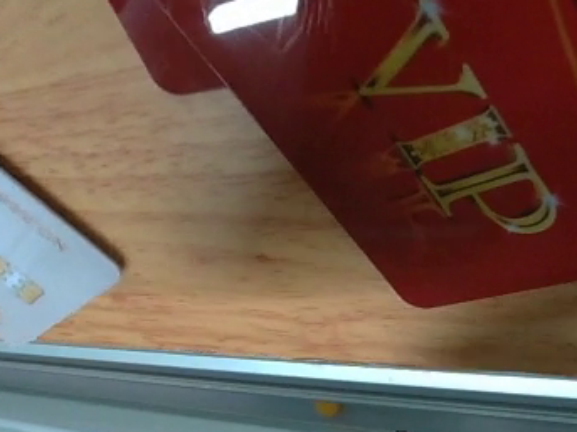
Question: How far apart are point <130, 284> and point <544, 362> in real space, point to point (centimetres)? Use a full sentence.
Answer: The direct distance between point <130, 284> and point <544, 362> works out to 6.6 centimetres.

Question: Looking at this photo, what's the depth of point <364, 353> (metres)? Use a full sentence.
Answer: Point <364, 353> sits 0.103 metres from the camera.

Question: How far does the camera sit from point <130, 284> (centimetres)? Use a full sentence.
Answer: The distance between the lens and point <130, 284> is 11.3 centimetres.

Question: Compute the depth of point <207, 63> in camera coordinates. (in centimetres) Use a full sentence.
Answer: Looking through the camera, point <207, 63> is about 7.4 centimetres away.

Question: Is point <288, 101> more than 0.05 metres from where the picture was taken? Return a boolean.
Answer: true

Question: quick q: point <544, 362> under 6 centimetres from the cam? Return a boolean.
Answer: false

